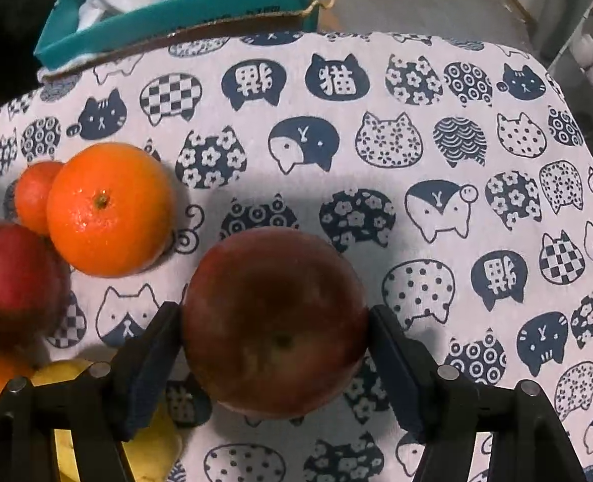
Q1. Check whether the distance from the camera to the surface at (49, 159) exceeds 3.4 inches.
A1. yes

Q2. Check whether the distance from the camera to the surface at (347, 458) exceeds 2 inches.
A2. yes

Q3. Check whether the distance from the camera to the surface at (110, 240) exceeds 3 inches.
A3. yes

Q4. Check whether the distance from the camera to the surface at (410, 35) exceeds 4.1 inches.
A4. yes

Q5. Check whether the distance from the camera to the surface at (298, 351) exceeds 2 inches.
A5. yes

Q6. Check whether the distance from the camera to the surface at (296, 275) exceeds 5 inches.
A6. no

